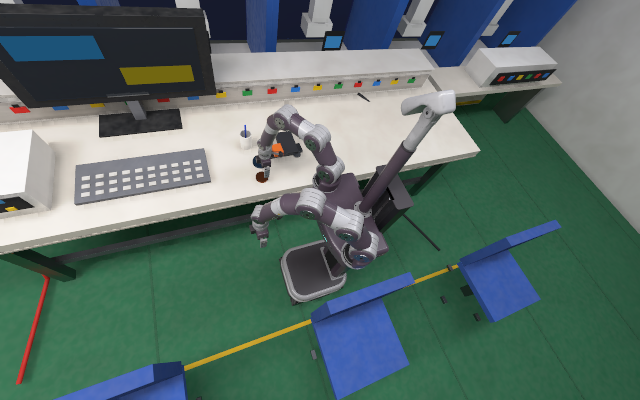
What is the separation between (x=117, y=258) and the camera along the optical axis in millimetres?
2037

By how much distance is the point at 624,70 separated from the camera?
313.6cm

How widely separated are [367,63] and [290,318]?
205.3cm

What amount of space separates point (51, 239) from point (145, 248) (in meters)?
0.844

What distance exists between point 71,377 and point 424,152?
275.5 cm

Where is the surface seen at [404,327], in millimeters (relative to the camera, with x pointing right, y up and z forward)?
(689, -1039, 2209)

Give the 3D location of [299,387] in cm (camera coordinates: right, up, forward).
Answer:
(-14.2, -129.6, 187.2)

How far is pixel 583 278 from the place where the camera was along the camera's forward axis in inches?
110.54

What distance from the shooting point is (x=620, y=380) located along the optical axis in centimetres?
235.4

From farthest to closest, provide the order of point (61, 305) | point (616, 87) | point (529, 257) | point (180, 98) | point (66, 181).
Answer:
point (616, 87), point (529, 257), point (61, 305), point (180, 98), point (66, 181)

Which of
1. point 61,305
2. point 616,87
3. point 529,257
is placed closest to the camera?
point 61,305

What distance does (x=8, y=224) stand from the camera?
4.119 ft

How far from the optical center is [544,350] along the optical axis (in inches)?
92.48

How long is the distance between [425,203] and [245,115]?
6.616ft

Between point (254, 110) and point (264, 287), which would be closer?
point (254, 110)

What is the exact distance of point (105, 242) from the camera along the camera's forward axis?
2074 millimetres

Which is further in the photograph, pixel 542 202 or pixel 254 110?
pixel 542 202

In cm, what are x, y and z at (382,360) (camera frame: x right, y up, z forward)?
(36.9, -94.8, 160.1)

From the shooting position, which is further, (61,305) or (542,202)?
(542,202)

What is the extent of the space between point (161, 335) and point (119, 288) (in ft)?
1.531

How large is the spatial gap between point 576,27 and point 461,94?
2233mm

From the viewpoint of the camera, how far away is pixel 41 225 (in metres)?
1.281

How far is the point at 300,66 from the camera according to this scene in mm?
1921
